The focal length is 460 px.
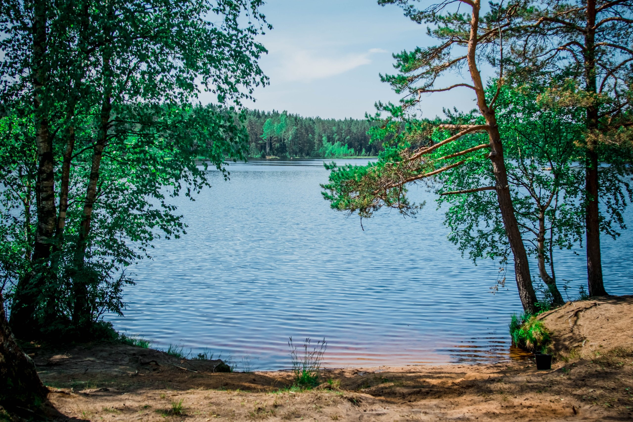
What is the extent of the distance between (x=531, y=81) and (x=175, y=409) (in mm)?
11569

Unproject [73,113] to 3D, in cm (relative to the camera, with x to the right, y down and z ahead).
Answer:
(-427, -170, 814)

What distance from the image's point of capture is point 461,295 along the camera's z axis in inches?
626

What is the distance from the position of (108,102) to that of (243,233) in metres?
19.6

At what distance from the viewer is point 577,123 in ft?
39.1

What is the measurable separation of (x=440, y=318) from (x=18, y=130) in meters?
11.5

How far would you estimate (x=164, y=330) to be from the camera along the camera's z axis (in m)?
12.3

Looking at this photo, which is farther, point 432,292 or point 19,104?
point 432,292

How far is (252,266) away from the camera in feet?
65.5

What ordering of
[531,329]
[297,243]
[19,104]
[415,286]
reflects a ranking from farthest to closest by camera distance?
[297,243], [415,286], [531,329], [19,104]

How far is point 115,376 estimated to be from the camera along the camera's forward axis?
727 cm

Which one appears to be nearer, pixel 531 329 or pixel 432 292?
pixel 531 329

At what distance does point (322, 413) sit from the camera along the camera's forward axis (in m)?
5.42

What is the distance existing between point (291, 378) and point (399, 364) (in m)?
2.98

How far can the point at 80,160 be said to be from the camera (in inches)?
399

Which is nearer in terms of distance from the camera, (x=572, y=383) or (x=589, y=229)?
(x=572, y=383)

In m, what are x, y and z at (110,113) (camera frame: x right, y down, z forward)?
(-4.04, -1.92, 9.12)

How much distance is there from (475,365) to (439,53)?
7.64m

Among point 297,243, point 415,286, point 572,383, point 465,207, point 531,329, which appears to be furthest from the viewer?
point 297,243

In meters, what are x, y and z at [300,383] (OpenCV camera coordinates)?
(-0.26, 2.80, 7.52)

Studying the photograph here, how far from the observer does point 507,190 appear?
11555 millimetres

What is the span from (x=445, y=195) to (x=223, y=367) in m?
8.86

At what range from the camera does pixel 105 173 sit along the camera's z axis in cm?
1022
